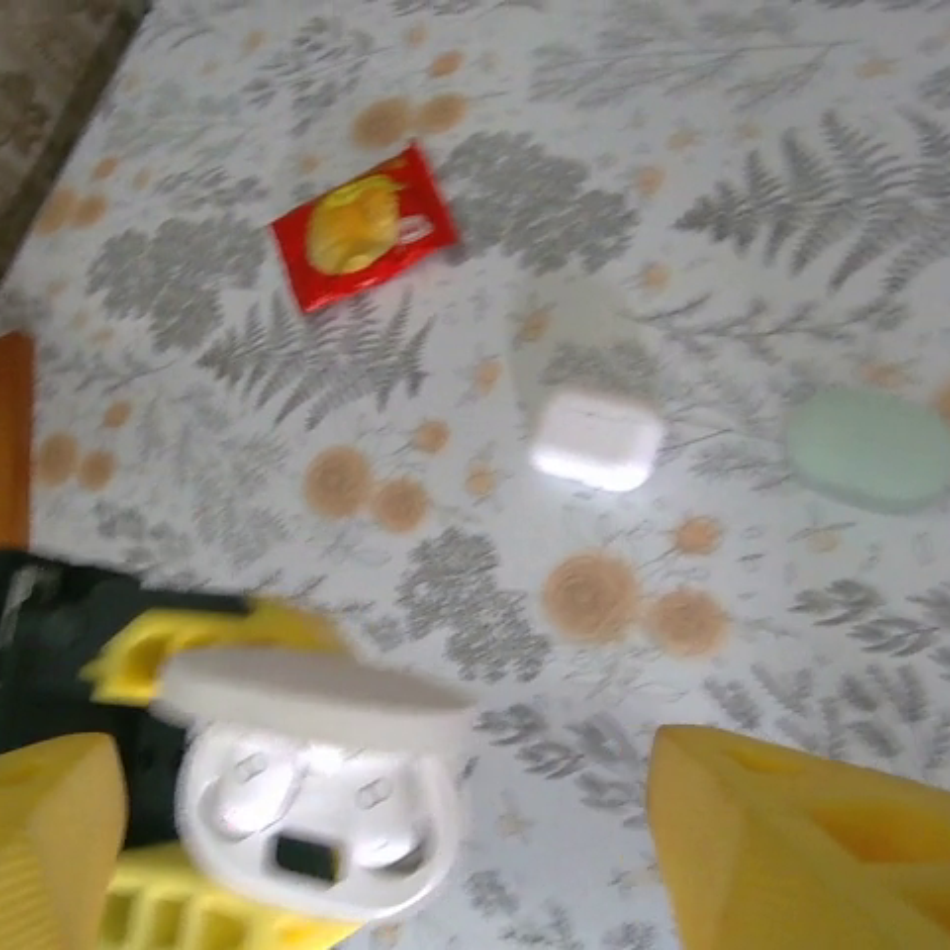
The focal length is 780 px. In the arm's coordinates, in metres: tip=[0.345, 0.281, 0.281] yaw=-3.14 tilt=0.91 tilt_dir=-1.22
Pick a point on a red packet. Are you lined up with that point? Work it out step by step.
Red packet: at (361, 226)
Where the gripper would land if lowered vertically: (641, 785)
Error right in the image ≈ -0.110 m
Error up in the image ≈ 0.303 m
Image right, in the arm's axes = (cos(yaw), sin(yaw)) = (cos(-3.14), sin(-3.14)) = (-1.000, -0.002)
Image up, in the arm's axes = (-sin(yaw), cos(yaw)) = (0.002, -1.000)
Move = error right · image right + error up · image up = -0.110 · (-1.000, -0.002) + 0.303 · (0.002, -1.000) = (0.111, -0.303) m
New position = tip + move = (0.345, 0.281) + (0.111, -0.303) = (0.456, -0.022) m
Distance to move = √(0.111² + (-0.303)²) = 0.323 m
Lined up (within 0.02 m)? 0.323 ≥ 0.02, so no
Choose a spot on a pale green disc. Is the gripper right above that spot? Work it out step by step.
Pale green disc: at (869, 448)
Where the gripper would land if lowered vertically: (641, 785)
Error right in the image ≈ 0.106 m
Error up in the image ≈ 0.120 m
Image right, in the arm's axes = (cos(yaw), sin(yaw)) = (cos(-3.14), sin(-3.14)) = (-1.000, -0.002)
Image up, in the arm's axes = (-sin(yaw), cos(yaw)) = (0.002, -1.000)
Move = error right · image right + error up · image up = 0.106 · (-1.000, -0.002) + 0.120 · (0.002, -1.000) = (-0.106, -0.120) m
New position = tip + move = (0.345, 0.281) + (-0.106, -0.120) = (0.239, 0.161) m
Distance to move = √((-0.106)² + (-0.120)²) = 0.160 m
Lined up (within 0.02 m)? 0.160 ≥ 0.02, so no
